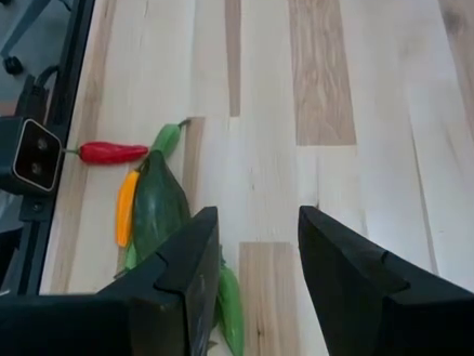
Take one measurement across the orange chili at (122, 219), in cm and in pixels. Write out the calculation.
Physical span ~ 5.5 cm
Opposite edges: (119, 247), (130, 171)
Span in the image = sqrt((130 - 119)**2 + (247 - 171)**2) = 77 px
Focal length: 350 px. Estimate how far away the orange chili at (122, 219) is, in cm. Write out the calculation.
Depth = focal length * physical span / span in the image = 350 * 5.5 / 77 = 25.0 cm
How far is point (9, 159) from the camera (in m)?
0.224
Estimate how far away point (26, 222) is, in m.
0.264
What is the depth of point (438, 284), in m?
0.061
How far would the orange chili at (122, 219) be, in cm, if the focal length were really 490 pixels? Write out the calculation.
Depth = focal length * physical span / span in the image = 490 * 5.5 / 77 = 35.0 cm
